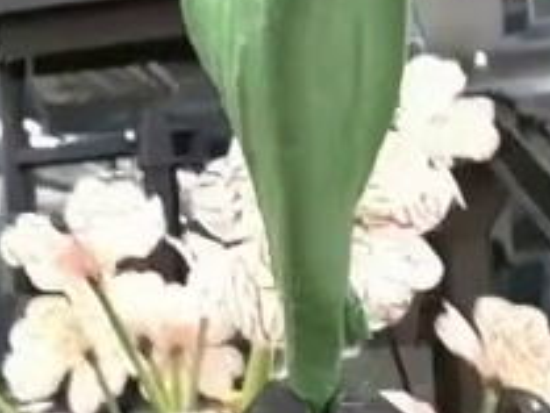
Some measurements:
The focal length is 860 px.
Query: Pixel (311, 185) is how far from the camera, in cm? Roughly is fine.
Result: 10 cm
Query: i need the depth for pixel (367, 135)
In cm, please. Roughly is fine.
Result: 10 cm
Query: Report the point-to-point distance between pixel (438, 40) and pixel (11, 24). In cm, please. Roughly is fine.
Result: 165 cm
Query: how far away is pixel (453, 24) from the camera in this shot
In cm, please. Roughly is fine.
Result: 339 cm
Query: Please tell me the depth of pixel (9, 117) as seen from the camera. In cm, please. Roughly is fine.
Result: 346 cm
